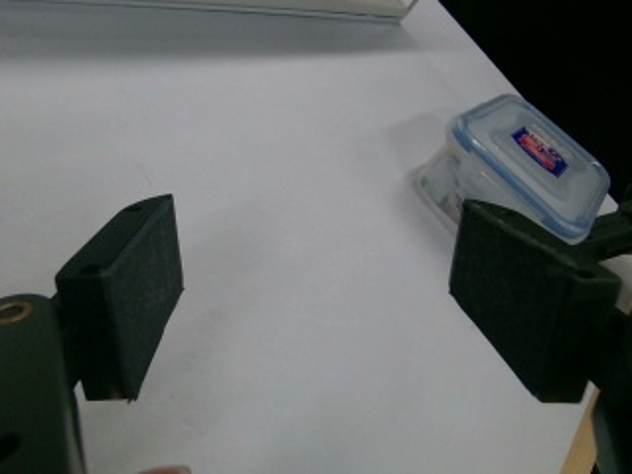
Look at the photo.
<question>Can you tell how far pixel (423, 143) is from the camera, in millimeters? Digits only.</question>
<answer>318</answer>
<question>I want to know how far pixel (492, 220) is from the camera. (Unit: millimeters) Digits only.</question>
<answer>98</answer>
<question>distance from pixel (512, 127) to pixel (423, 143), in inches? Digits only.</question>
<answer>2.5</answer>
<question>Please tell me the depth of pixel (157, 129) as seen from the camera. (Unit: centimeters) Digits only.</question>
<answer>19.2</answer>
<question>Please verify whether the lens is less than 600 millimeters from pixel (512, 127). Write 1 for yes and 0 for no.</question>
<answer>1</answer>
